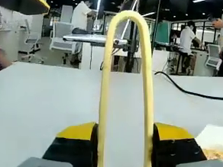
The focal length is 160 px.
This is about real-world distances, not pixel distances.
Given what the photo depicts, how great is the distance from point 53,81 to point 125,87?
0.201 meters

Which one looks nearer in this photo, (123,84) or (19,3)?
(19,3)

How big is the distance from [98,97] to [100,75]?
0.195 meters

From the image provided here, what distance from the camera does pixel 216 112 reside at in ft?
1.048

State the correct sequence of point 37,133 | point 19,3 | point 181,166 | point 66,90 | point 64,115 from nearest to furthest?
point 181,166 < point 19,3 < point 37,133 < point 64,115 < point 66,90

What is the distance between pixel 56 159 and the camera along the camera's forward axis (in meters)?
0.069

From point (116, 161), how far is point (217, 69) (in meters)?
3.609

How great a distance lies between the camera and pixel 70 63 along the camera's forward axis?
3.305 m

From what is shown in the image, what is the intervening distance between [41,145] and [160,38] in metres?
1.780

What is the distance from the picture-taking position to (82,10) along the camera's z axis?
2929 mm

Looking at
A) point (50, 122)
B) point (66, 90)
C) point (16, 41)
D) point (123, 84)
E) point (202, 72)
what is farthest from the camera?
point (202, 72)

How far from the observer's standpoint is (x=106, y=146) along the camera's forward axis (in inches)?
8.03

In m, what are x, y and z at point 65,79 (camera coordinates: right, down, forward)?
(-0.134, -0.010, 0.454)

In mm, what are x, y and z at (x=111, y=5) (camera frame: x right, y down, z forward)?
(-17, -2695, 5129)

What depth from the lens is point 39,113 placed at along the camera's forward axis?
9.98 inches

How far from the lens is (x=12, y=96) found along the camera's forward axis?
11.15 inches

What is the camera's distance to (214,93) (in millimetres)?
459

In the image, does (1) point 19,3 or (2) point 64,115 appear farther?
(2) point 64,115

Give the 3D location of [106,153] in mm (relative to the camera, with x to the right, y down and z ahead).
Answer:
(-8, 89, 190)

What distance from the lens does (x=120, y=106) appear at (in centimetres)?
33.2

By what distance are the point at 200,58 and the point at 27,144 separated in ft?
13.942

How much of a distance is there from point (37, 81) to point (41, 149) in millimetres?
257

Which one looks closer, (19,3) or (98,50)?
(19,3)
